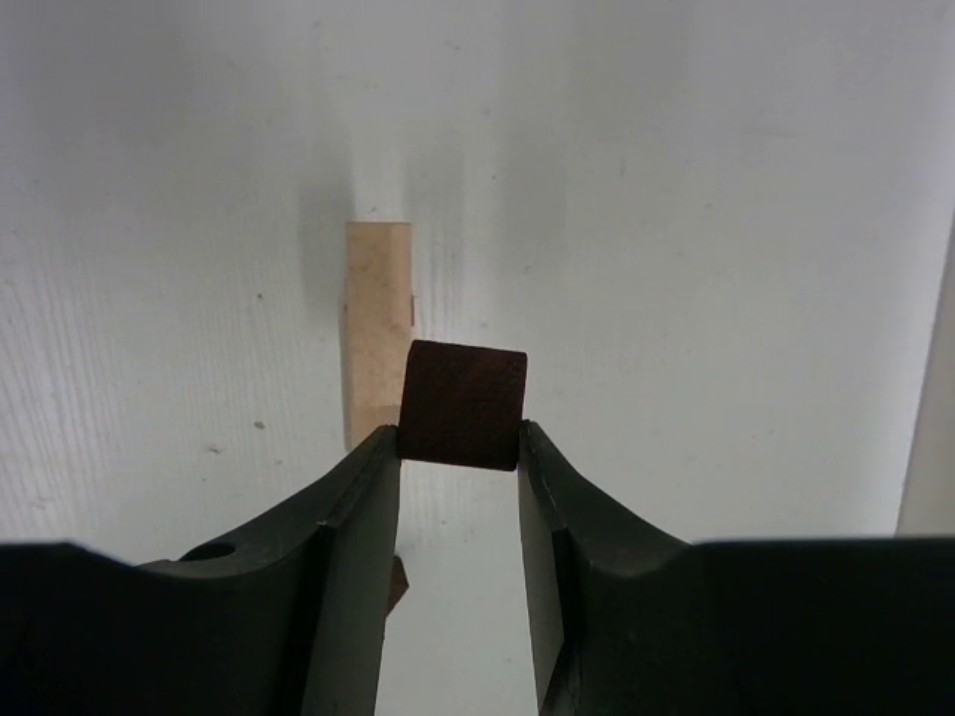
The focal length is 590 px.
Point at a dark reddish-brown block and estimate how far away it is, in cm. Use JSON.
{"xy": [463, 402], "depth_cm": 14.4}
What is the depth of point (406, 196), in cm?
31.2
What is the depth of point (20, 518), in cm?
29.7
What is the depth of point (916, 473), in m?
0.468
